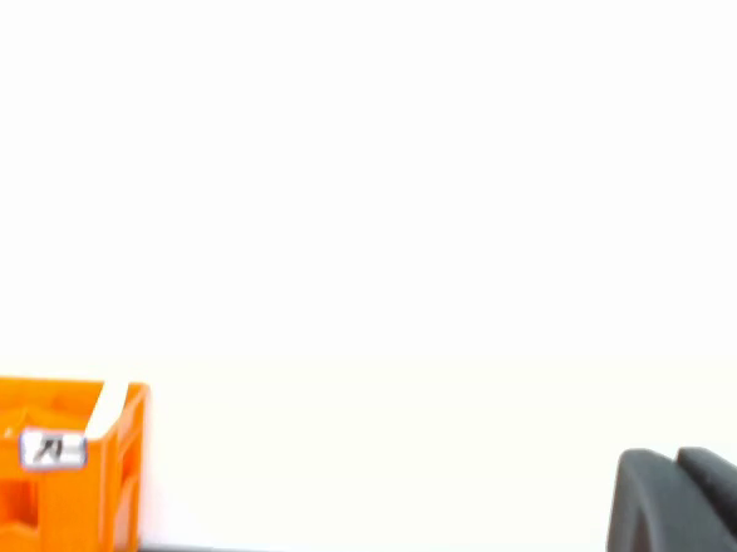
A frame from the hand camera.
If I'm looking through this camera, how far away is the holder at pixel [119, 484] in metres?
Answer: 0.516
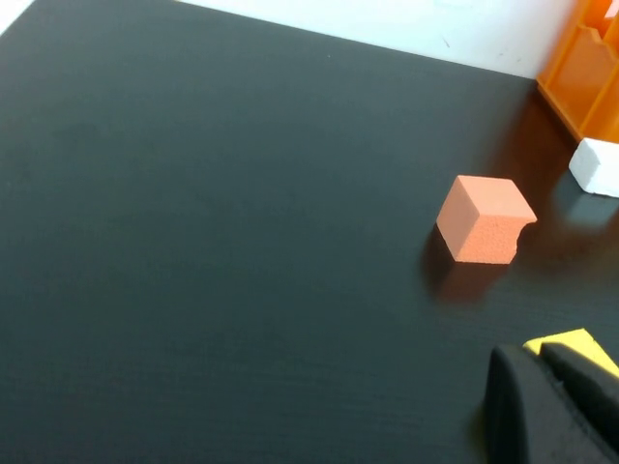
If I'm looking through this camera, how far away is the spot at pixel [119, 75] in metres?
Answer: 0.421
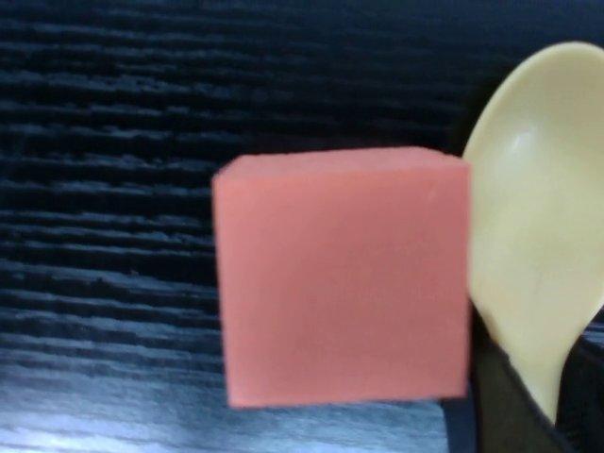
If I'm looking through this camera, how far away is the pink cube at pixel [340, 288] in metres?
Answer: 0.084
